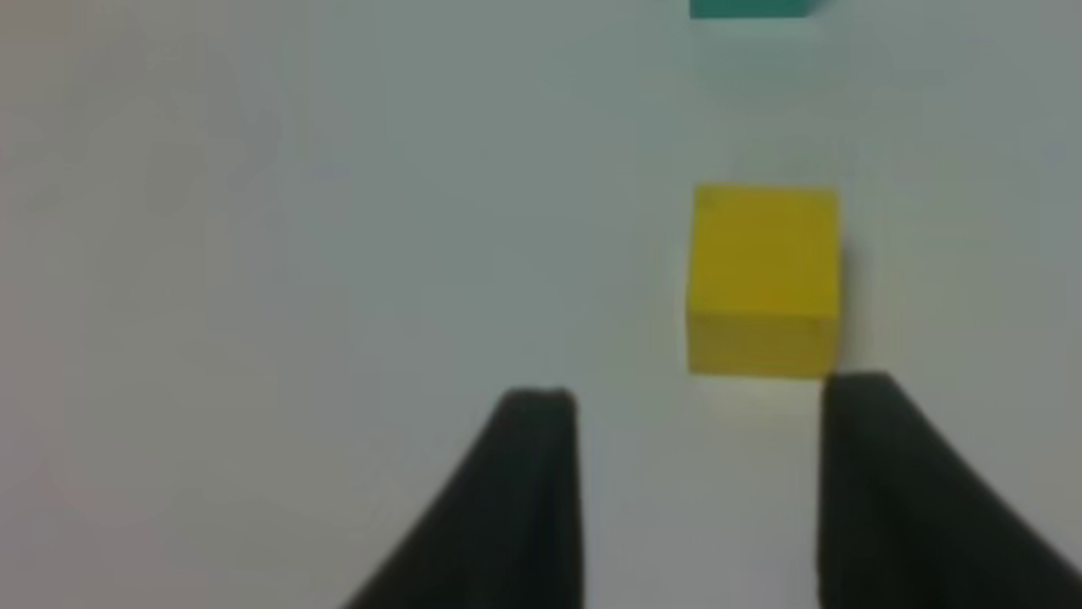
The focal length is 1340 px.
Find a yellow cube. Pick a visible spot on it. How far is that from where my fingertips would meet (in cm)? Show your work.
Where the fingertips would meet: pixel (684, 460), depth ≈ 12.0 cm
Yellow cube: pixel (762, 280), depth ≈ 34.2 cm
Forward = object depth - fingertip depth = 34.2 - 12.0 = 22.2 cm
Right of the fingertips ≈ 2.9 cm
Down from the fingertips ≈ 1.2 cm
Distance = √(forward² + right² + down²) = √(22.2² + 2.9² + 1.2²) = 22.4 cm
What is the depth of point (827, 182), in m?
0.394
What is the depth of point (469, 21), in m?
0.438
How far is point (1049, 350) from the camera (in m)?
0.358
